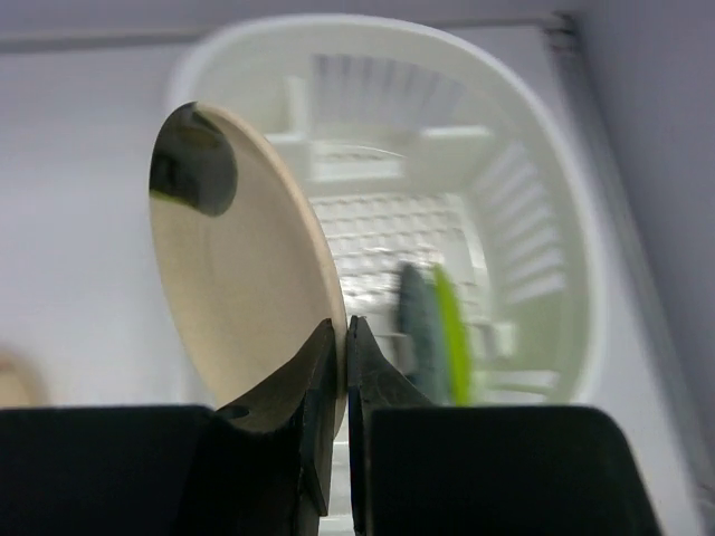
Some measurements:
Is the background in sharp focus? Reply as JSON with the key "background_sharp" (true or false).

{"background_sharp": false}

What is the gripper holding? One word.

Plate

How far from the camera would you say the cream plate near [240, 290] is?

0.198 m

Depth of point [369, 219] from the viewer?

0.505 m

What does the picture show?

A black gripper holds a cream-coloured plate with a dark patch over a white plastic basket that has a lime green item and a grey-blue item inside.

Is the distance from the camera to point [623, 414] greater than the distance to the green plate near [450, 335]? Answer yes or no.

yes

